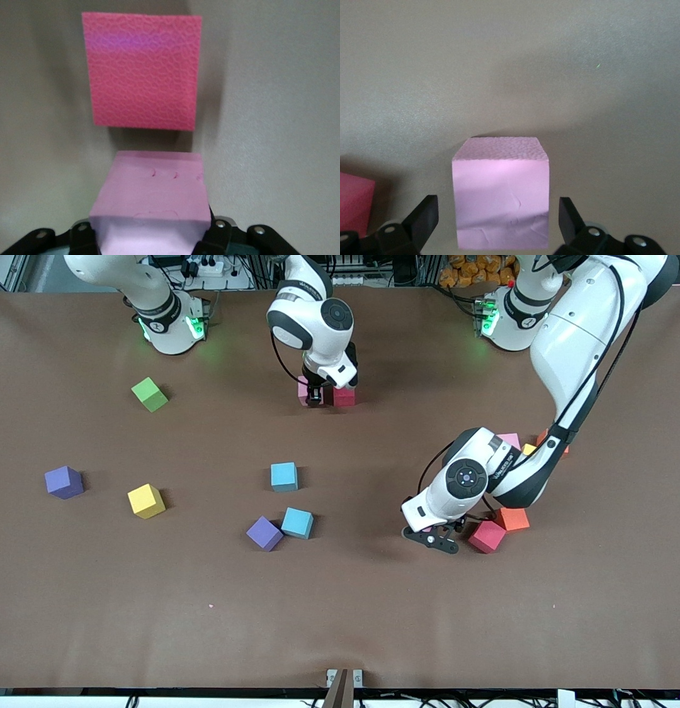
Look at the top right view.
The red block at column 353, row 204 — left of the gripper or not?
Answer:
Yes.
